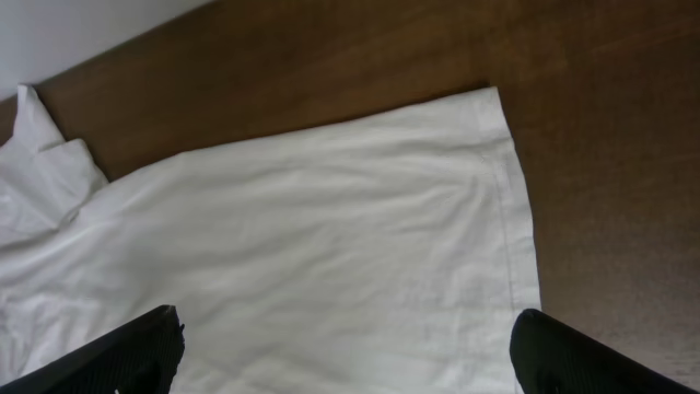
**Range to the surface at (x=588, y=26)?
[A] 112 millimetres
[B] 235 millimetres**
[B]

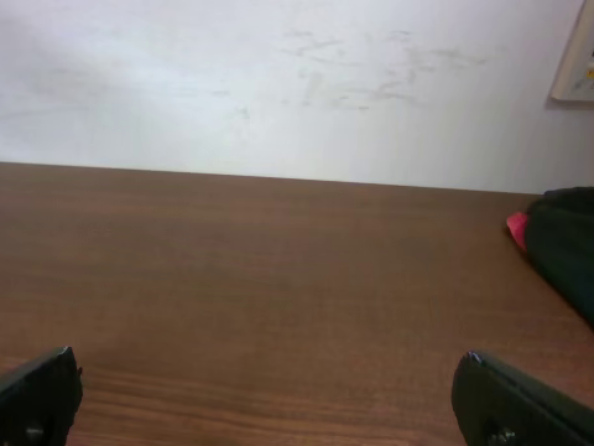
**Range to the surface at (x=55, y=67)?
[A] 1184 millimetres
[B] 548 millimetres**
[B]

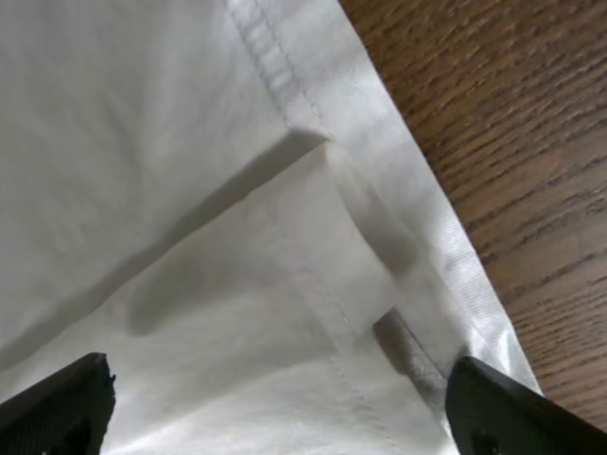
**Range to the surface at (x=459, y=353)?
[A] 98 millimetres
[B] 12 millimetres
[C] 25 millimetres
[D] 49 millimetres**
[A]

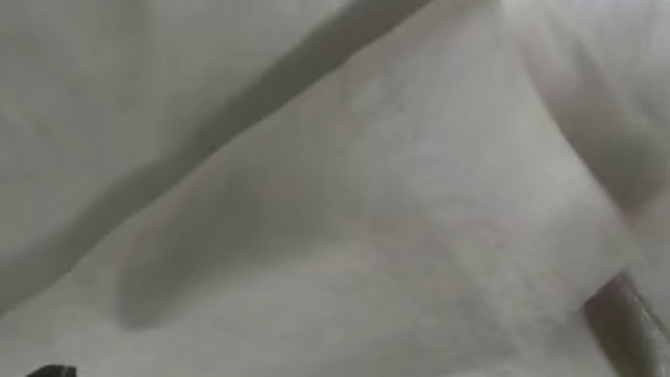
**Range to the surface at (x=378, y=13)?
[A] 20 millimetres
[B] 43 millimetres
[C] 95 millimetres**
[C]

